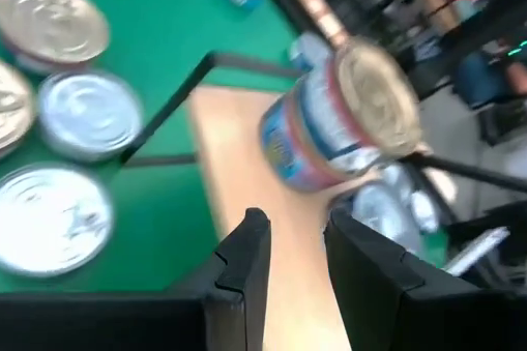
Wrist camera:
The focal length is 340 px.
Which way should the gold-lidded tin at (51, 24) slide to get closer to the centre of the photo, left or right?
right
Pulling the gold tin at (373, 83) to centre it in the picture: is the leading edge its right or left side?
left
To remove the gold-lidded tin at (51, 24) from the shot by discarding one half, left or right, which half goes?
left
